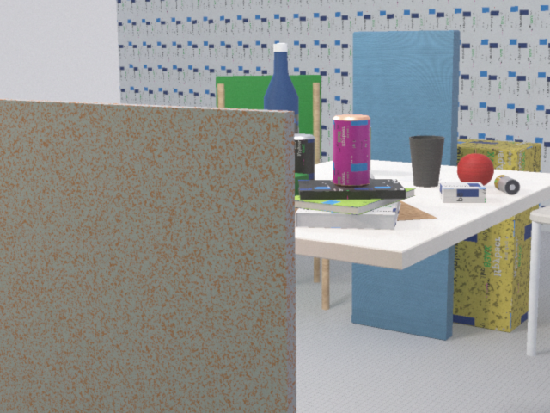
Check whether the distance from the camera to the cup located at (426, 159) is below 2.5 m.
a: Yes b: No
a: Yes
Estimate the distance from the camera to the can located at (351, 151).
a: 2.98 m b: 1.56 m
b: 1.56 m
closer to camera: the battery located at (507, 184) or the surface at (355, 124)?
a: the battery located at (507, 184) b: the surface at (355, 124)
b: the surface at (355, 124)
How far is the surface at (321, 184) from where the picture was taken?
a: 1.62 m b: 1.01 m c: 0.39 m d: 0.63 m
a: 1.62 m
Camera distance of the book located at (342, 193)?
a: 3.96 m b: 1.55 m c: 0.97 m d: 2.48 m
b: 1.55 m
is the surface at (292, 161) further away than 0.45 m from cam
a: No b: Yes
b: Yes
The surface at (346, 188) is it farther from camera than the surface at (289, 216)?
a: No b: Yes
b: Yes
